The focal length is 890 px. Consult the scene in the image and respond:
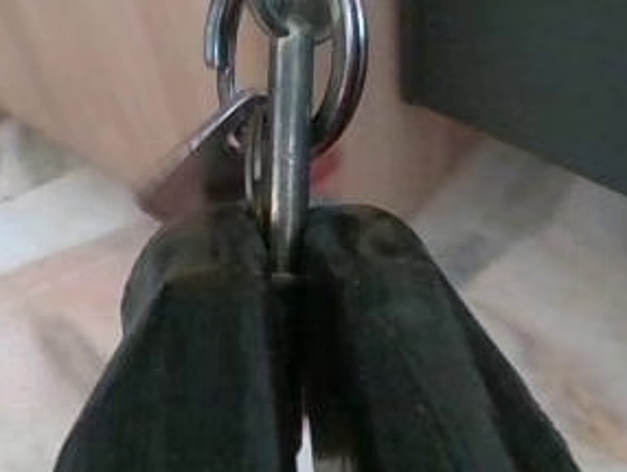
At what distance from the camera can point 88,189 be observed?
1079 millimetres

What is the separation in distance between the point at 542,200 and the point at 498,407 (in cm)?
96.5

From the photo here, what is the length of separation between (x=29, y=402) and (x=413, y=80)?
1.692 ft

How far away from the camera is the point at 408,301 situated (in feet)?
0.239

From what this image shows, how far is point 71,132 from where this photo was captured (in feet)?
3.151

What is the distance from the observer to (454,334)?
0.070 meters

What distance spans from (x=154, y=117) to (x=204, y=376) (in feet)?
2.484

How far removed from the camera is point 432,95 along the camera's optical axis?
79.6 centimetres

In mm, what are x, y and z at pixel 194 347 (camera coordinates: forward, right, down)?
(65, -9, 8)

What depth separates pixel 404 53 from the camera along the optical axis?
78.0cm

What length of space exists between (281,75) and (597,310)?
883 mm

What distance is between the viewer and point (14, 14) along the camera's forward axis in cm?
82.5

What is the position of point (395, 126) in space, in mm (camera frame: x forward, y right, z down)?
(841, 76, -103)

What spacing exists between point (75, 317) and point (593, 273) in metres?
0.558

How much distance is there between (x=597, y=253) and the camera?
3.131 ft

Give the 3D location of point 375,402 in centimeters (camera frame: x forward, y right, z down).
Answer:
(6.5, 0.4, 1.2)

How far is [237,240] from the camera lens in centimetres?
8.1

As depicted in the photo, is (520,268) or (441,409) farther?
(520,268)

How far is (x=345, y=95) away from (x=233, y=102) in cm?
1.3
